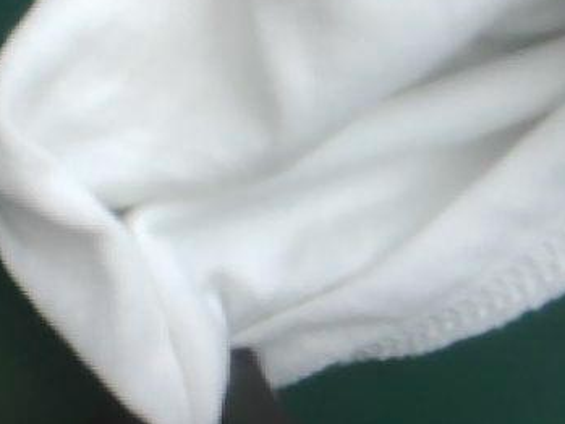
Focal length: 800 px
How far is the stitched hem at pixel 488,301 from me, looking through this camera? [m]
Approximately 0.117 m
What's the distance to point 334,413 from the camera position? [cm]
Approximately 12.6 cm
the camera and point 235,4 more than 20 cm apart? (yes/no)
No
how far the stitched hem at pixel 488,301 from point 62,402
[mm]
Approximately 66 mm
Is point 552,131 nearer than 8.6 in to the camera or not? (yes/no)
Yes
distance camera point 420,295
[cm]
Approximately 11.1 cm
